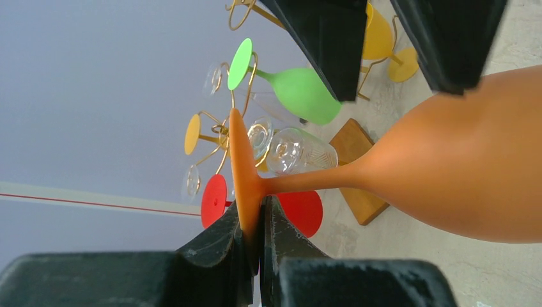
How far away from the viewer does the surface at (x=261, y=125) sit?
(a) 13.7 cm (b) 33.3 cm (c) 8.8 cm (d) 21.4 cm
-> (b)
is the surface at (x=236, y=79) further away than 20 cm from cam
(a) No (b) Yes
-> (b)
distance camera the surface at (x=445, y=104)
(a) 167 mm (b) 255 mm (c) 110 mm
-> (c)
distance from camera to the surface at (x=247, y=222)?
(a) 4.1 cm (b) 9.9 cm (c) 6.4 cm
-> (b)
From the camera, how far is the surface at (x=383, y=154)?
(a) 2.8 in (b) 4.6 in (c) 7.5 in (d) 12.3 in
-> (b)
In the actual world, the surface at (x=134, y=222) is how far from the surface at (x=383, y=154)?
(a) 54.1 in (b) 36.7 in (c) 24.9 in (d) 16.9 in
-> (c)
